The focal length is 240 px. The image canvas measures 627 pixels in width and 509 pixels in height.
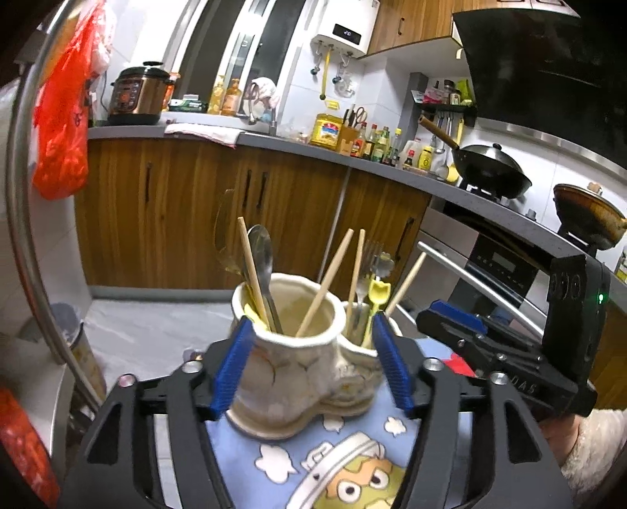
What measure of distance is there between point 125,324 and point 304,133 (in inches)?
53.94

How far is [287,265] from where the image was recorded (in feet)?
3.804

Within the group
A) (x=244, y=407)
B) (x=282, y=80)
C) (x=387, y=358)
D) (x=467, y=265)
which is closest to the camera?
(x=387, y=358)

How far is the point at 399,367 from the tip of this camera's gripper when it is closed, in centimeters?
5.9

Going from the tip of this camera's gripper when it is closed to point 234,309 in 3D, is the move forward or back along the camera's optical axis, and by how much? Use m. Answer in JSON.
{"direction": "forward", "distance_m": 0.024}

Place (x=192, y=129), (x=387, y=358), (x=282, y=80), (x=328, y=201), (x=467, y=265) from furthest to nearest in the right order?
(x=282, y=80) > (x=328, y=201) > (x=192, y=129) > (x=467, y=265) > (x=387, y=358)

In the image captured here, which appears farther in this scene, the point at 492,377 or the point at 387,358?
the point at 387,358

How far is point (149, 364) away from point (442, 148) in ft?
5.618

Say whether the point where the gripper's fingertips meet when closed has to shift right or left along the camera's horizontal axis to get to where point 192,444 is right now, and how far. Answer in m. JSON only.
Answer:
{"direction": "left", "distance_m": 0.032}

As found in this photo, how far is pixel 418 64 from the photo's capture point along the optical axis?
1.009 metres

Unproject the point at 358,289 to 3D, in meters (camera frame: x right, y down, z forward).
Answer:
(0.049, 0.034, 0.263)

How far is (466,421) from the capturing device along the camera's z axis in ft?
0.787

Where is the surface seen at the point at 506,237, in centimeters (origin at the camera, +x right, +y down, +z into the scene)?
(48.2, -5.4, 46.4)

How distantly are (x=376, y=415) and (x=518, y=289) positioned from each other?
1.449 ft

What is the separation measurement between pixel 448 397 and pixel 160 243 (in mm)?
1044

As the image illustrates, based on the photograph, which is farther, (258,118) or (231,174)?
(258,118)

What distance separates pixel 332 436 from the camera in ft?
0.700

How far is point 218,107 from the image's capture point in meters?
1.133

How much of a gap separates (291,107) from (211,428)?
1553mm

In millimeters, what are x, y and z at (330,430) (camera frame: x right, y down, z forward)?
(18, 192, 220)

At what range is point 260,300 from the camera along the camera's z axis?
0.165 meters

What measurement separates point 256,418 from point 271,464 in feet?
0.176

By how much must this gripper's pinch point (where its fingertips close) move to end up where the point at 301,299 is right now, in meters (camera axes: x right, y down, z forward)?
(-0.011, 0.001, 0.079)

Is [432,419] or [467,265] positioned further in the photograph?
[467,265]

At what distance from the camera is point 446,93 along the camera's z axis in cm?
94.0

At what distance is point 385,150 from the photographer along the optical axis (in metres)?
1.271

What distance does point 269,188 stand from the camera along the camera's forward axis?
0.944 m
